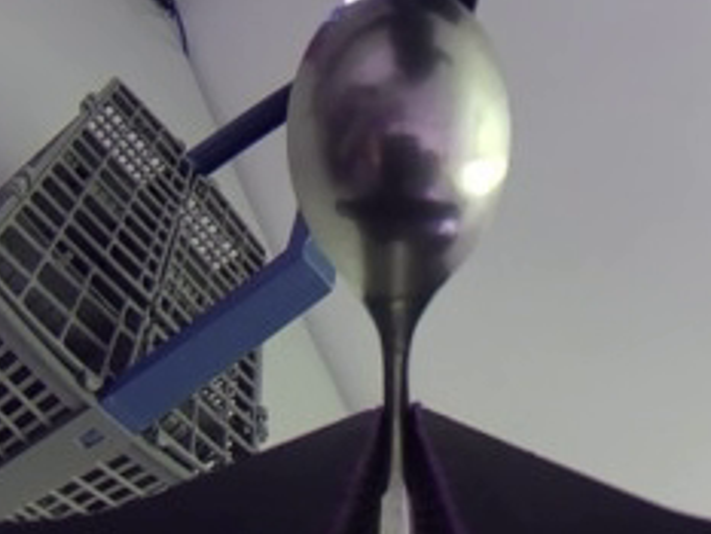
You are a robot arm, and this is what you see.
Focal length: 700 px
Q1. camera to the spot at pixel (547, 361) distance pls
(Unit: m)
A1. 0.689 m

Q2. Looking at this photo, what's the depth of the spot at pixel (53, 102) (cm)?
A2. 54.1 cm

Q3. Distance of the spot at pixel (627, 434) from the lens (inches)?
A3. 25.4 in

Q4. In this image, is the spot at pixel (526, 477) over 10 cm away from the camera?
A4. nope

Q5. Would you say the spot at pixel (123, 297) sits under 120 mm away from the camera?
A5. nope

